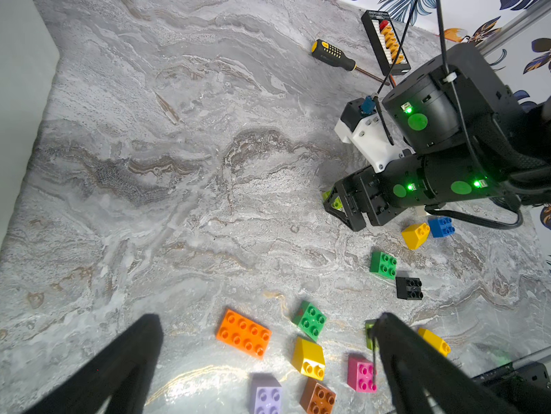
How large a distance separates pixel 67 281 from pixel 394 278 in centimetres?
44.7

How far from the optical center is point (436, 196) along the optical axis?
0.249 m

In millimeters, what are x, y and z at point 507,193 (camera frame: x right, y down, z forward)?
(202, -12, 206)

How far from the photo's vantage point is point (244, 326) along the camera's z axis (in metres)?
0.289

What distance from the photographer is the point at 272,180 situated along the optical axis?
350 millimetres

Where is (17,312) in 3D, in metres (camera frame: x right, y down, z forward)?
(-0.253, 0.097, 0.225)

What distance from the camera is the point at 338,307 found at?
349mm

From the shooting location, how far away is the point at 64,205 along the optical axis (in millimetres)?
253

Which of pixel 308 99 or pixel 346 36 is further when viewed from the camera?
pixel 346 36

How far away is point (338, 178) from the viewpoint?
394 mm

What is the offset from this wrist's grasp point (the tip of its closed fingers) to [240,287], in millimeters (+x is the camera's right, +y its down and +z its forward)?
(-43, 51, 208)

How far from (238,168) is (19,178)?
0.783 feet

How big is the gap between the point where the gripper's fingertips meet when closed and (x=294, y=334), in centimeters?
24.9

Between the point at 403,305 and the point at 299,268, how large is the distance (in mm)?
194

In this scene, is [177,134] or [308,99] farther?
[308,99]

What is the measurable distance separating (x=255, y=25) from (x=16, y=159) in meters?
0.384

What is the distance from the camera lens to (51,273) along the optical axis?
240 mm

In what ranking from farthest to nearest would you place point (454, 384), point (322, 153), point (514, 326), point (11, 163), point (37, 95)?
point (514, 326) → point (322, 153) → point (37, 95) → point (11, 163) → point (454, 384)

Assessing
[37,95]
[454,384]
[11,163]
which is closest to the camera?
[454,384]

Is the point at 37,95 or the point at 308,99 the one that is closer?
the point at 37,95

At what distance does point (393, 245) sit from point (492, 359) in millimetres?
266

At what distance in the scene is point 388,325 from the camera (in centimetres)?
9.7

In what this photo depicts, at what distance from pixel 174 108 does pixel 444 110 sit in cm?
31.8

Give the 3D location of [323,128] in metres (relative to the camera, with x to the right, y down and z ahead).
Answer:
(0.084, -0.130, 0.404)

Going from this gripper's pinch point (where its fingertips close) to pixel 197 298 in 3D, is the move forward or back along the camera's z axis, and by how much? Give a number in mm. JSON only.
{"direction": "forward", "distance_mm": 187}

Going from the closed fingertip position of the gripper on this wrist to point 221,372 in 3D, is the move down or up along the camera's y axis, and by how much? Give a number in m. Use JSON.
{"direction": "down", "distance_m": 0.135}

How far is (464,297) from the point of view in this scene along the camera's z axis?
0.442 meters
